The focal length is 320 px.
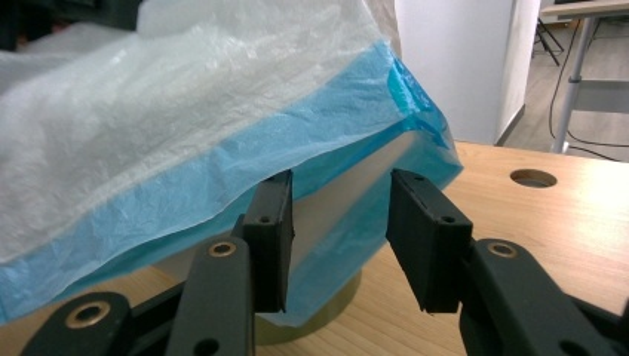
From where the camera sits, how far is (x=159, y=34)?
16.0 centimetres

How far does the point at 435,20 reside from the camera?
1.617 metres

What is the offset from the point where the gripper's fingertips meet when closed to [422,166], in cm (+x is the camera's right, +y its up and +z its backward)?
(3.2, 1.1, -1.0)

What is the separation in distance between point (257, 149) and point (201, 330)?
0.300 ft

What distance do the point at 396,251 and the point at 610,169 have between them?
1.490ft

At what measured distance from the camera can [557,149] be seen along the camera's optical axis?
161.8 cm

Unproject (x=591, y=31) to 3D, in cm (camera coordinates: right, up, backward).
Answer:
(119.4, 62.7, -138.0)

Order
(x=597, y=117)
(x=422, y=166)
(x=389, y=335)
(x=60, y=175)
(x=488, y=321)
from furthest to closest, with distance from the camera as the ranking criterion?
(x=597, y=117) → (x=389, y=335) → (x=60, y=175) → (x=422, y=166) → (x=488, y=321)

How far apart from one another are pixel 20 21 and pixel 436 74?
1817 millimetres

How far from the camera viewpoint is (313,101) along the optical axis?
0.127 m

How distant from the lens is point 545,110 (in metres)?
2.215

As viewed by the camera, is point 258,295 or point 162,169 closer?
point 258,295

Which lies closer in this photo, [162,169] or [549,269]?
[162,169]

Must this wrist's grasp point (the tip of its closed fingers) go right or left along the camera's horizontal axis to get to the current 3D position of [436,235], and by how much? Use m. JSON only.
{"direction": "right", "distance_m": 0.018}

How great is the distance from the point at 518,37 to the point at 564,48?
108.21 inches

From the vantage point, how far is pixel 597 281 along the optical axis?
10.11 inches

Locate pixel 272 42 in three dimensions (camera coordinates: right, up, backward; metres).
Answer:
(-0.019, 0.061, -0.146)

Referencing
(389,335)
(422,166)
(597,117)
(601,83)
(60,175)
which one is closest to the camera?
(422,166)

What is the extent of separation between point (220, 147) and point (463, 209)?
1.022ft

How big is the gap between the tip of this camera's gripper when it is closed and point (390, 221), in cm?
2.0

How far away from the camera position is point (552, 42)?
367.3 centimetres

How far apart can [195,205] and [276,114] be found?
5.0 cm

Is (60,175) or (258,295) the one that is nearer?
(258,295)

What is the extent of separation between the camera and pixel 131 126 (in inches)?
5.55

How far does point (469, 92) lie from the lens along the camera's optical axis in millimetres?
1684

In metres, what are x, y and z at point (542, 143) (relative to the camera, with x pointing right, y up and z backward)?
(1.284, 0.193, -1.799)

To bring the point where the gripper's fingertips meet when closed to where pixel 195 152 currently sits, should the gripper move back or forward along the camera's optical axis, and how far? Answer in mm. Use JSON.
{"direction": "forward", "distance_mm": 26}
